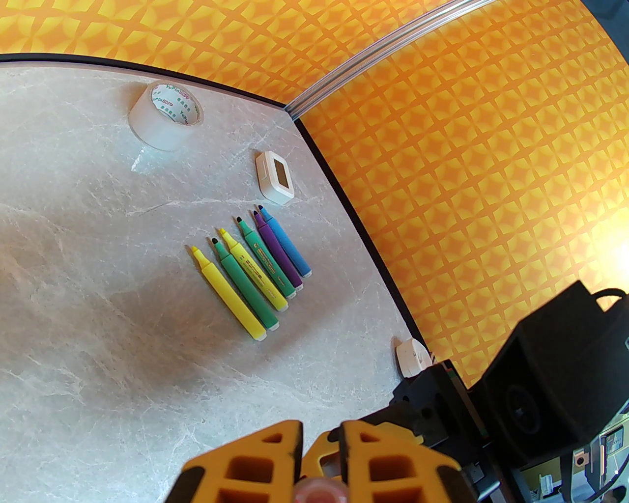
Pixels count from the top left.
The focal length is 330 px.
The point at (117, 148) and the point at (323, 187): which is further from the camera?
point at (323, 187)
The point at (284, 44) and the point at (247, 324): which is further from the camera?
point at (284, 44)
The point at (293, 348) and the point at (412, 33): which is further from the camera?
point at (412, 33)
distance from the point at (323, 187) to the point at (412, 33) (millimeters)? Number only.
453
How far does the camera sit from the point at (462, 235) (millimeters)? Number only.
707
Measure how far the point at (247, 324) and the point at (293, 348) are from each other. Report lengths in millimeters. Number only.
82
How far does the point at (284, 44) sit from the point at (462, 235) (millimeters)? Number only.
565
